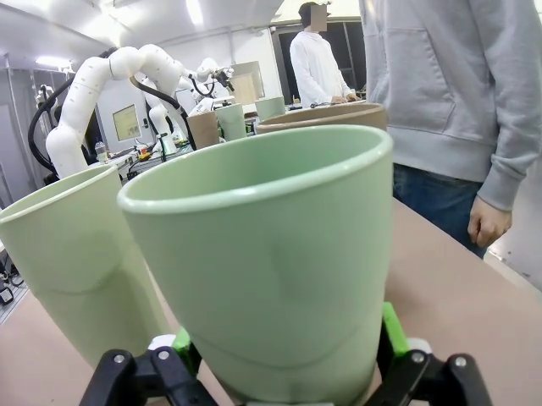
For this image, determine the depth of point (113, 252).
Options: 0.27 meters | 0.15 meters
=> 0.15 meters
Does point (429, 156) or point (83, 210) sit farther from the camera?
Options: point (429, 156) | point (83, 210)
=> point (429, 156)
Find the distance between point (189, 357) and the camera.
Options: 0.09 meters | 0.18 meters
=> 0.09 meters
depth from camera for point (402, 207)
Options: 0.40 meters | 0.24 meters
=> 0.40 meters
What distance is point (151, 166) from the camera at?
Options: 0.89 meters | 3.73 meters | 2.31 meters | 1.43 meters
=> 2.31 meters
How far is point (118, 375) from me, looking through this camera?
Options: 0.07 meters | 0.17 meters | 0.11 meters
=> 0.07 meters
